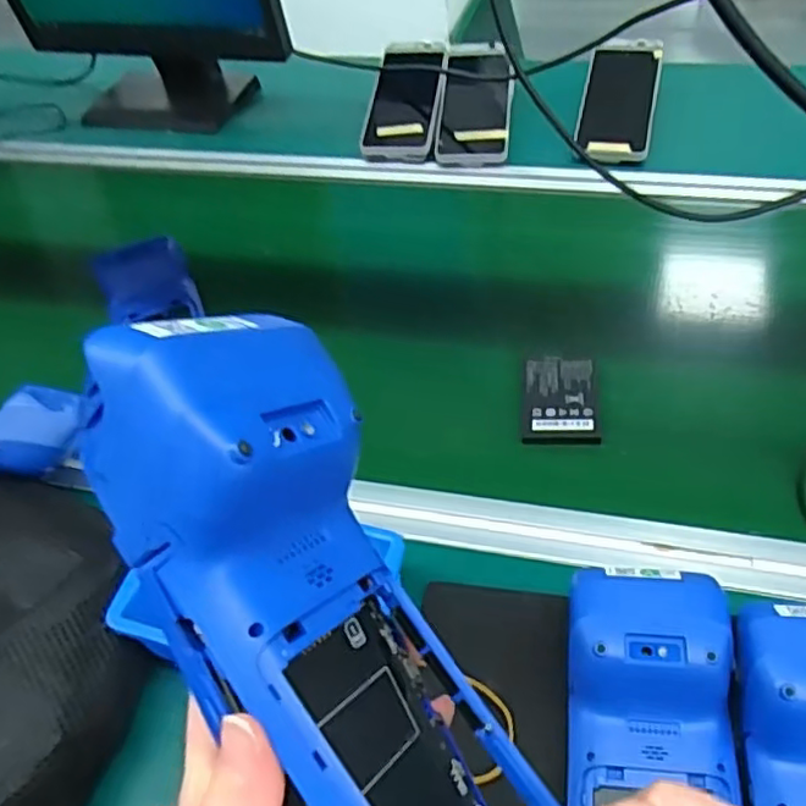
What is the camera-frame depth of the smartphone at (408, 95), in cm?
87.0
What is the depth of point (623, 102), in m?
0.822
